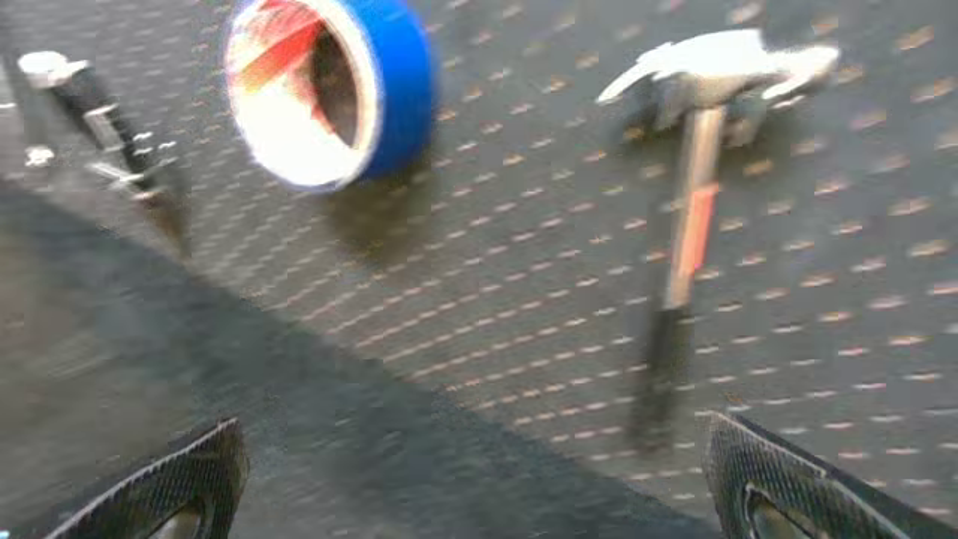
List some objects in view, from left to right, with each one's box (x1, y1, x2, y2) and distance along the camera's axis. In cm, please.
1. black perforated pegboard: [13, 0, 958, 523], 26.5 cm
2. black metal tool: [18, 51, 189, 258], 38.0 cm
3. blue tape roll: [226, 0, 436, 192], 21.3 cm
4. black metal tool: [597, 30, 840, 449], 17.4 cm

